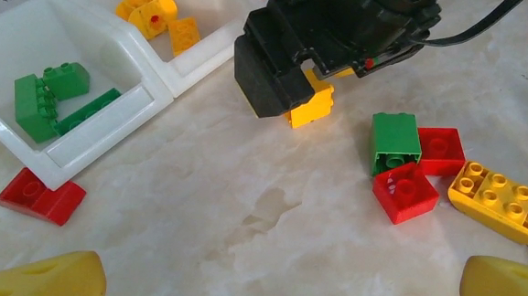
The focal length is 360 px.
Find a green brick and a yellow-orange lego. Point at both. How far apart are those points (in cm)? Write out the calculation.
Green brick: at (395, 145), depth: about 25.8 cm
Yellow-orange lego: at (507, 206), depth: about 23.1 cm
Difference across the image: about 7.5 cm
Depth difference = 25.8 - 23.1 = 2.7 cm
Total distance = sqrt(difference across the image^2 + depth difference^2) = sqrt(7.5^2 + 2.7^2) = 8.0 cm
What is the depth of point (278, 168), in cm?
29.4
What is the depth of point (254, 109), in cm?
26.3
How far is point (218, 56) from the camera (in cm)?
34.2
